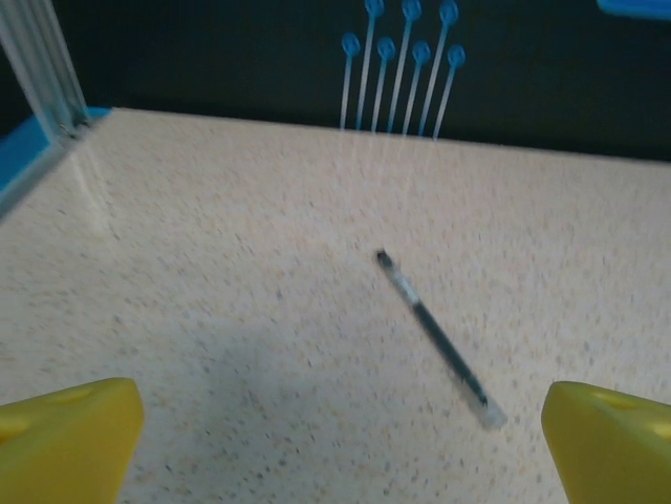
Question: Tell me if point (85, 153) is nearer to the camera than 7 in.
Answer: No.

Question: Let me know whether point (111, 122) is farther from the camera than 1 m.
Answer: No.

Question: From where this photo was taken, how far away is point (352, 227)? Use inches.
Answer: About 13.4 in.

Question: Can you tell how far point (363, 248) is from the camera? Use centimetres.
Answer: About 32.4 cm.

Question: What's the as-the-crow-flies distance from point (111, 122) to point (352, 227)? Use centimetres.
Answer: About 29.3 cm.

